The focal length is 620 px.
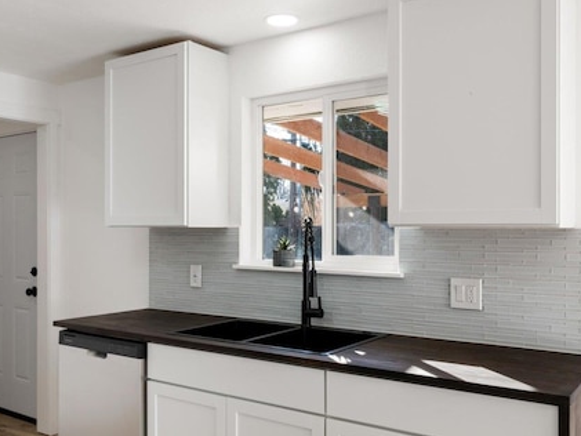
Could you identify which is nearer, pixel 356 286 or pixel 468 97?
pixel 468 97

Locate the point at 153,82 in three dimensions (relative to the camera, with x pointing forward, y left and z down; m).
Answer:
(3.04, 0.67, -0.67)

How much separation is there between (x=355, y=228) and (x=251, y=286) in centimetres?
61

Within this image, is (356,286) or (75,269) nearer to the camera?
(356,286)

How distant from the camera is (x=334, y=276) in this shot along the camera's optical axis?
2.82 meters

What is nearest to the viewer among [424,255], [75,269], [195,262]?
[424,255]

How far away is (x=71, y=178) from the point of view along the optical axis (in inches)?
154

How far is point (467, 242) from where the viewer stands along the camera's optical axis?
2.48 m

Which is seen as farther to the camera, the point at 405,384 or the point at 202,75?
the point at 202,75

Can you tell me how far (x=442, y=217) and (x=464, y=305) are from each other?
0.45 metres

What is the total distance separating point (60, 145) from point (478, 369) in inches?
118

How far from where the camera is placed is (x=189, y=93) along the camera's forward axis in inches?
116

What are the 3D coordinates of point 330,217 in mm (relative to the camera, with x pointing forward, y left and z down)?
(2926, -187, -2)

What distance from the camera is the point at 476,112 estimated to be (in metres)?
2.17

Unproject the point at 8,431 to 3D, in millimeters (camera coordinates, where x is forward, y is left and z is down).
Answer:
(3960, 1847, 1399)

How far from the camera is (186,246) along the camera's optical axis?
11.0 ft

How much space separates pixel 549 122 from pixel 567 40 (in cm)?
32

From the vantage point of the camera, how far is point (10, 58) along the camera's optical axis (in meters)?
3.37

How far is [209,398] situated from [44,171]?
2.15 m

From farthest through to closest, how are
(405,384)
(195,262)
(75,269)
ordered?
(75,269)
(195,262)
(405,384)

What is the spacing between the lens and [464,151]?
86.3 inches

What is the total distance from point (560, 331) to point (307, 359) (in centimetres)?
93

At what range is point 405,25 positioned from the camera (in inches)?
91.0
